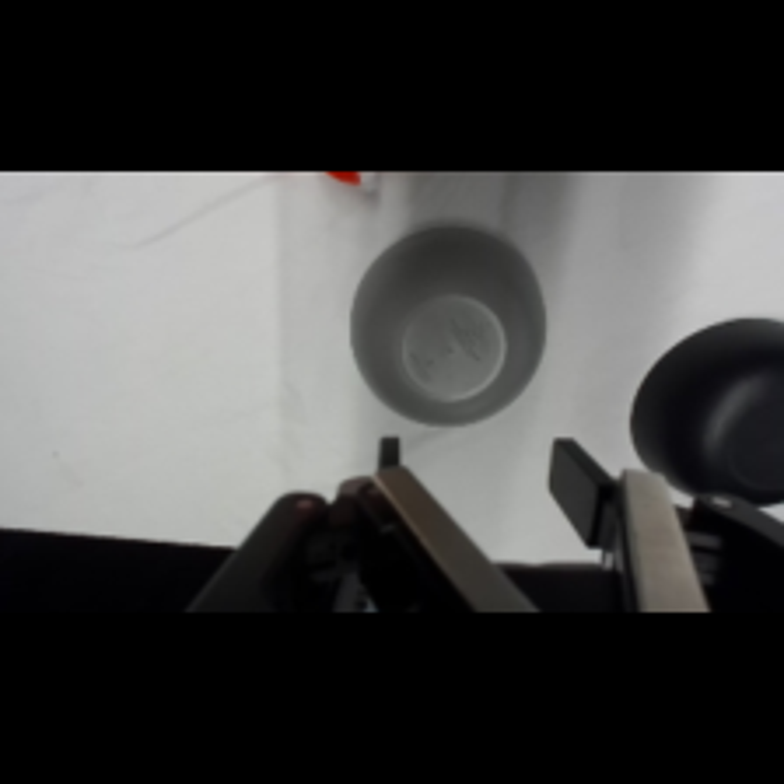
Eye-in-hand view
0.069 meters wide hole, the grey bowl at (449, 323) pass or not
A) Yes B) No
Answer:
B)
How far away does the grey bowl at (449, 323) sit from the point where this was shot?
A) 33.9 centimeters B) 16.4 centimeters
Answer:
A)
